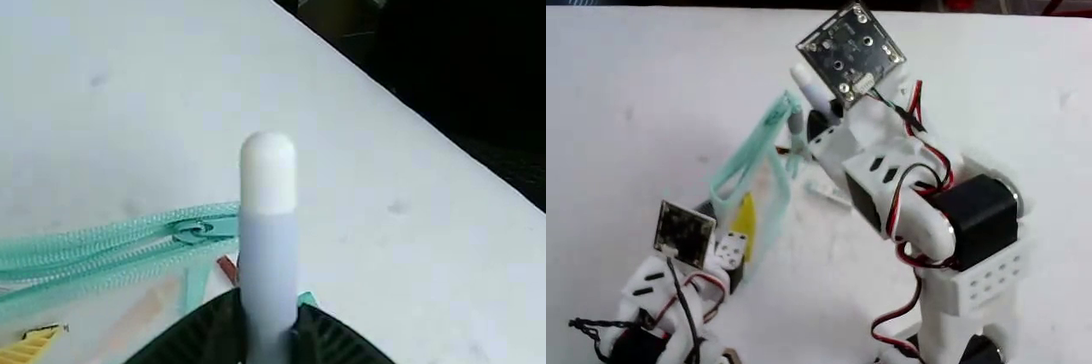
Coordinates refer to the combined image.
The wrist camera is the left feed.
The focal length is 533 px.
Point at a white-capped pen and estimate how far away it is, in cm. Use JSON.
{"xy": [268, 238], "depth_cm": 12.7}
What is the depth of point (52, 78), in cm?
43.1
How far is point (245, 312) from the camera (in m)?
0.132
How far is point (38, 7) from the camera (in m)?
0.456
